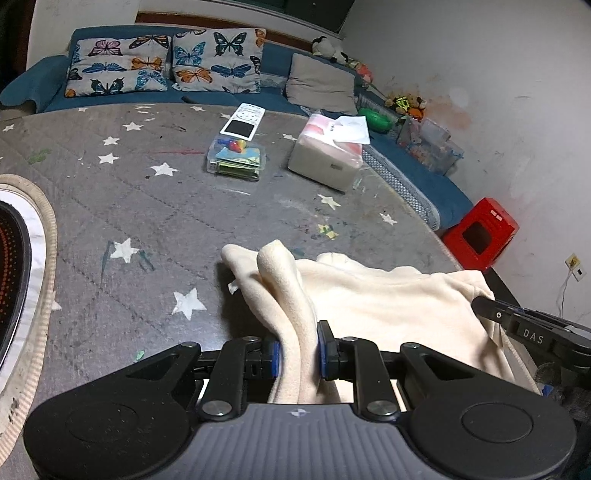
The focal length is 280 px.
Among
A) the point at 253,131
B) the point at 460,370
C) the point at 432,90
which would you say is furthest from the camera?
the point at 432,90

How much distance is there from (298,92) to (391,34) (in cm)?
123.4

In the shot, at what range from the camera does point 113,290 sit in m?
0.16

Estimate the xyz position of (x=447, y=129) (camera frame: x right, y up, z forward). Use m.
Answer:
(1.150, 0.863, 1.821)

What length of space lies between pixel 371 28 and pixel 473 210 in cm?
212.9

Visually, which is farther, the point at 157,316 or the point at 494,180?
the point at 494,180

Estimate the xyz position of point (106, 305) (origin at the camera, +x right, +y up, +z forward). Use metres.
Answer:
(-0.126, -0.041, 0.154)

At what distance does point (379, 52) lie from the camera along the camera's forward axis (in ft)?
7.22

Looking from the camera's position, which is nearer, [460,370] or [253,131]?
[460,370]

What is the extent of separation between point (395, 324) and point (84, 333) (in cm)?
22.0

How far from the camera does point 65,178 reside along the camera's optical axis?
0.22m

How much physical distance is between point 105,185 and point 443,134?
2021mm

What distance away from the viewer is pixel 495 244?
1.36m

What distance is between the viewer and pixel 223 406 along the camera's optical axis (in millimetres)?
58

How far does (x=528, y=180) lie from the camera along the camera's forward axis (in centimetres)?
135.4

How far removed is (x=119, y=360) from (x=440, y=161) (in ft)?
6.67

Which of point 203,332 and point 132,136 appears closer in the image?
point 203,332

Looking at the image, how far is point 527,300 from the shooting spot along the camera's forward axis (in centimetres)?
139.5

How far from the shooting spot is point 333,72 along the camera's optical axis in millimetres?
2002

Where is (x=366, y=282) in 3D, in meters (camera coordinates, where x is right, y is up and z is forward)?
(0.056, -0.033, 0.217)

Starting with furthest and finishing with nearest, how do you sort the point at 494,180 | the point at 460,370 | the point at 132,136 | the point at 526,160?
the point at 494,180 > the point at 526,160 > the point at 132,136 > the point at 460,370

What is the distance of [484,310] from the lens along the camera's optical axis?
0.22 metres

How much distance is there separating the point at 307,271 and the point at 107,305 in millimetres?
142
